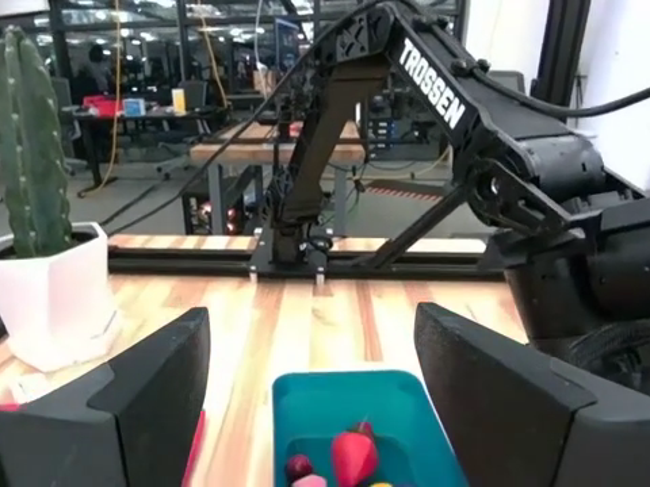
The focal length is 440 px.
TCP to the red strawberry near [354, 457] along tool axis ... 17.6 cm.
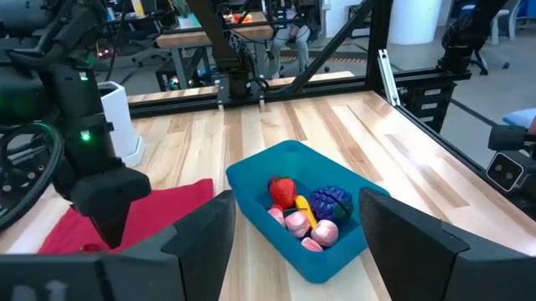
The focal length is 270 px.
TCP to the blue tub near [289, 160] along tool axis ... 31.2 cm.
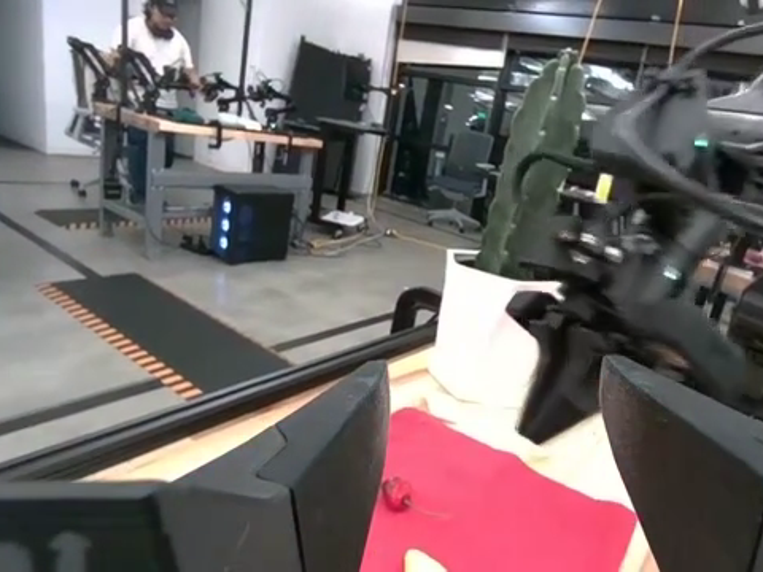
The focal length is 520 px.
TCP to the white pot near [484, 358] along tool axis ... 39.1 cm.
